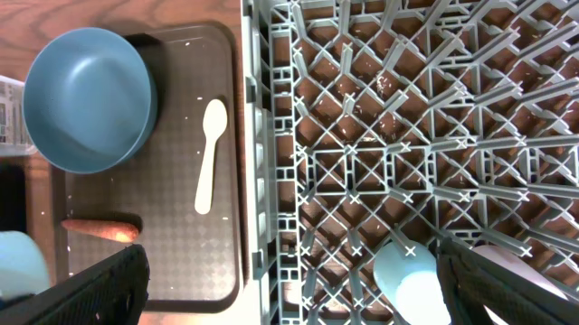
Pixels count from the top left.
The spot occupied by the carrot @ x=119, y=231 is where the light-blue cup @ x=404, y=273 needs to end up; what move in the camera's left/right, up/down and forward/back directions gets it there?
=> 0.353 m left, 0.010 m up, 0.130 m forward
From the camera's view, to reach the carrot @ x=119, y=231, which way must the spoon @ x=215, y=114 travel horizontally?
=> left
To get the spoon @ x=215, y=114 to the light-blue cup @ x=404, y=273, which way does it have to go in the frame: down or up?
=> down
